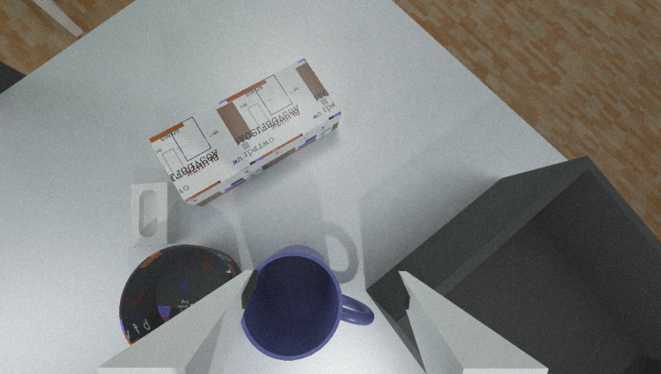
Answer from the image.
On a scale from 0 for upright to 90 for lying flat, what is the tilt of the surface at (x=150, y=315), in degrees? 8 degrees
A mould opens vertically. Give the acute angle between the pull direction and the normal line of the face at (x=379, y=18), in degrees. 0 degrees
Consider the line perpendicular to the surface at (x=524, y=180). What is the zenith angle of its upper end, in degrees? 90 degrees
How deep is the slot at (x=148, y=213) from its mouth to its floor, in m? 0.008 m
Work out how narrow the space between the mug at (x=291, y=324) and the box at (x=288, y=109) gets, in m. 0.086 m
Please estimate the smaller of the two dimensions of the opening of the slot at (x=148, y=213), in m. 0.018 m
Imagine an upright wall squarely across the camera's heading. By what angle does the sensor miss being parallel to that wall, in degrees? 79 degrees
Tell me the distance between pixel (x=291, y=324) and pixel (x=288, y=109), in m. 0.216 m
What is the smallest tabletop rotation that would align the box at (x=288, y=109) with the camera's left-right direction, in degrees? 33 degrees
